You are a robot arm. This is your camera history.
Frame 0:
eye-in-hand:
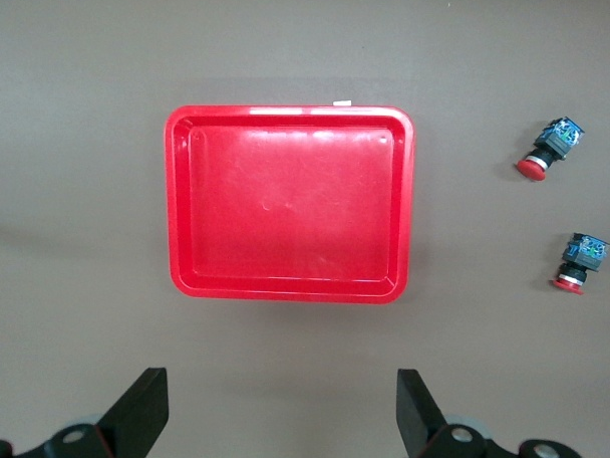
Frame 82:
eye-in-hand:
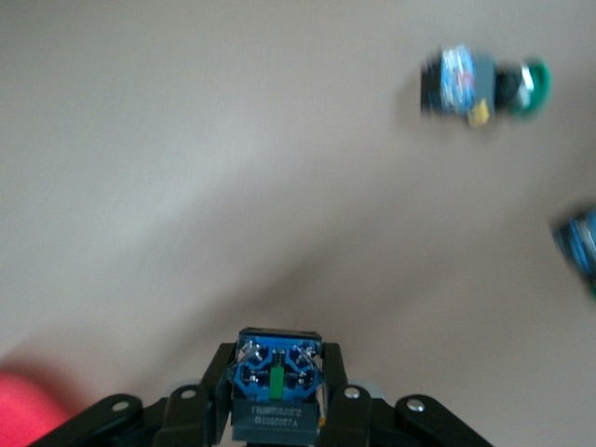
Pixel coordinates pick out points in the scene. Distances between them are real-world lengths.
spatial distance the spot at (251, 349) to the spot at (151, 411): 2 inches
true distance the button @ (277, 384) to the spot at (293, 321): 4 inches
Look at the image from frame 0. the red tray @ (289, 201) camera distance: 23 inches
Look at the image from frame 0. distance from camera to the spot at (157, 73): 22 inches
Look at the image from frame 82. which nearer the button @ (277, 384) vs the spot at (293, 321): the button @ (277, 384)
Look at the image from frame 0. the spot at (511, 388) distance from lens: 24 inches
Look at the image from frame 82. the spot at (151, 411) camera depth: 4 inches
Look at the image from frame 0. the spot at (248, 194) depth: 23 inches
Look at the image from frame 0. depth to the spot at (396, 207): 22 inches
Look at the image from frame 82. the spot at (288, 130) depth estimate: 10 inches
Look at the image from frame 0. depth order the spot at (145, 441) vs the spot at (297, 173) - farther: the spot at (297, 173)
